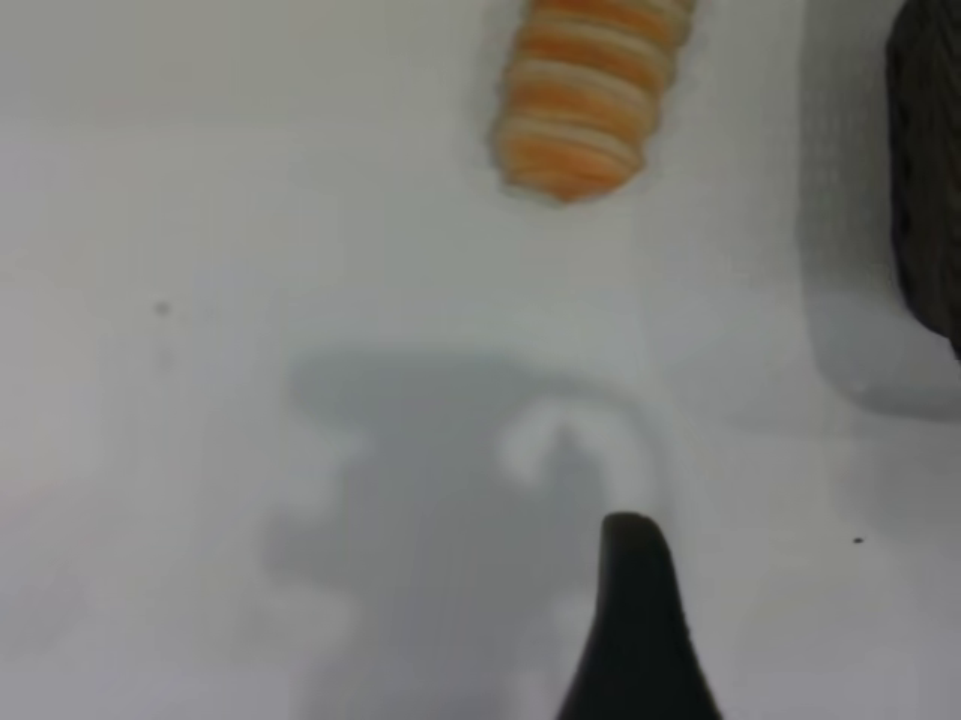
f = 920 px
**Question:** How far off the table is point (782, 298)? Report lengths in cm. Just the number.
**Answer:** 0

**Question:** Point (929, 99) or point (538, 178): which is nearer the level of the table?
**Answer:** point (538, 178)

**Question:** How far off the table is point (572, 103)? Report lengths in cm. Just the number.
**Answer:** 4

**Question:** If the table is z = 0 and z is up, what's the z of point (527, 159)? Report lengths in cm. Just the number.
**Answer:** 3

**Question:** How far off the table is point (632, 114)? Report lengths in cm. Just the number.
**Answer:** 4

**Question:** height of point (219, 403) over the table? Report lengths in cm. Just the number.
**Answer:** 0

